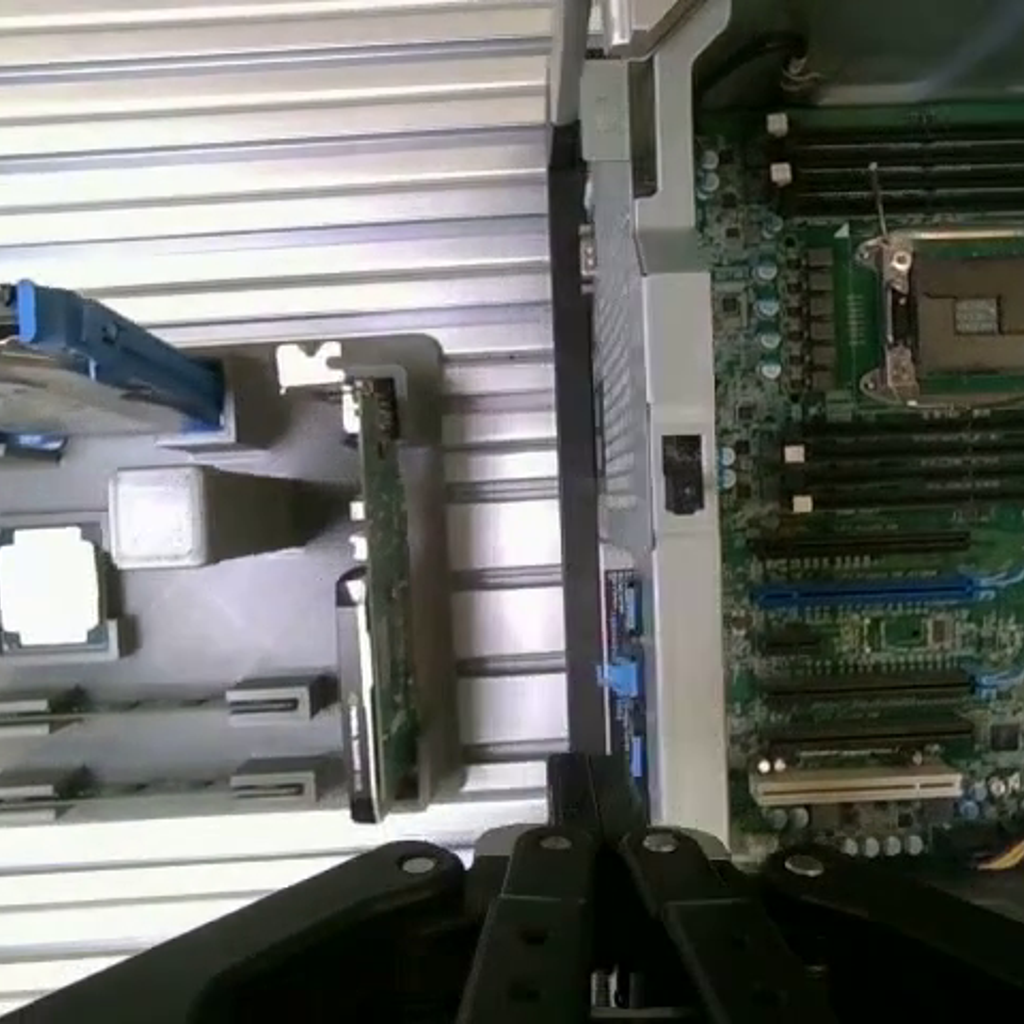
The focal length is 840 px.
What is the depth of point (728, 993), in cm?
7.4
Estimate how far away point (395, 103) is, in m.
0.379
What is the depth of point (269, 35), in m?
0.380
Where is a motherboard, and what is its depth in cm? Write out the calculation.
Position in the image: (961, 289)
Edges: (951, 108), (978, 822)
Size in the image = √((978 - 951)² + (822 - 108)²) = 715 px
True size ≈ 30.4 cm
Depth = focal length × true size / size in the image = 840 × 30.4 / 715 = 35.7 cm
